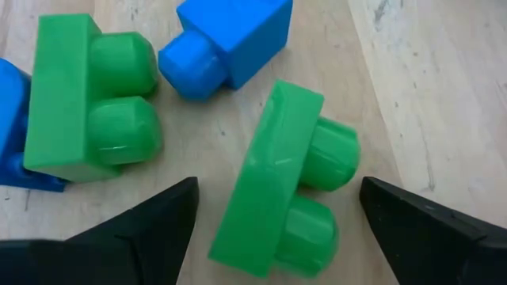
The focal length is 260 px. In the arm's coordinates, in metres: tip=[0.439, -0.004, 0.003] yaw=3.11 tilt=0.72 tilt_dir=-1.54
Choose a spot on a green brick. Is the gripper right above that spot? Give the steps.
Green brick: at (273, 186)
Spot straight below the gripper: (279, 188)
Offset right in the picture ≈ -0.003 m
Offset up in the picture ≈ -0.005 m
Picture right, in the arm's axes = (cos(yaw), sin(yaw)) = (cos(3.11), sin(3.11)) = (-1.000, 0.032)
Picture up, in the arm's axes = (-sin(yaw), cos(yaw)) = (-0.032, -1.000)
Move = offset right · picture right + offset up · picture up = -0.003 · (-1.000, 0.032) + (-0.005) · (-0.032, -1.000) = (0.003, 0.005) m
Target = tip + move = (0.439, -0.004) + (0.003, 0.005) = (0.442, 0.001) m
Distance to move = √(0.003² + 0.005²) = 0.006 m
Lined up (within 0.02 m)? 0.006 < 0.02, so yes
